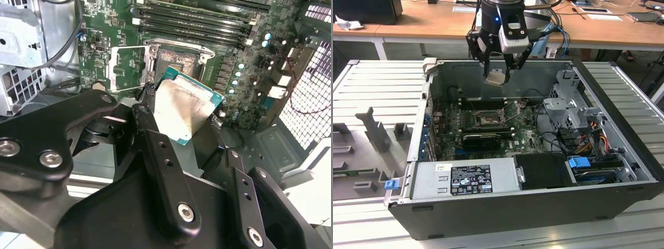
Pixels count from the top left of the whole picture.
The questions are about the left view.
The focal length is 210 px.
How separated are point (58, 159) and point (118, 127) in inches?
1.82

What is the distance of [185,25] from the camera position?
0.27 metres

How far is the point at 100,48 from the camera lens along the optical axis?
277 millimetres

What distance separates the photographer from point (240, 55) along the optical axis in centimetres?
29.2

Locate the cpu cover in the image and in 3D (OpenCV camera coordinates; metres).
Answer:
(127, 67), at (-0.056, -0.083, 0.306)

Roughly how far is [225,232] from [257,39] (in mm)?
278

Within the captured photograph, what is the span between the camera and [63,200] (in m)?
0.06

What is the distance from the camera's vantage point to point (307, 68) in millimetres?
262

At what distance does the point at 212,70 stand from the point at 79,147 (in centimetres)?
25.3

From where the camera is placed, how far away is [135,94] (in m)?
0.32

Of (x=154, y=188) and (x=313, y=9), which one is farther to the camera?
(x=313, y=9)

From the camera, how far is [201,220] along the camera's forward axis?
0.06 meters

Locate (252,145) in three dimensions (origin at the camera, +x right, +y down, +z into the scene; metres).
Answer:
(0.136, 0.035, 0.315)

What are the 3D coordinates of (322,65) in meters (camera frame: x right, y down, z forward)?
(0.185, -0.068, 0.238)

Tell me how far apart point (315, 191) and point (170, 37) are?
0.26m

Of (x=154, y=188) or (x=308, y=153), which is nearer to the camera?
(x=154, y=188)

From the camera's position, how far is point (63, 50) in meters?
0.24

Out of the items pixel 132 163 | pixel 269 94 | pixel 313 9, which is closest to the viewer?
pixel 132 163
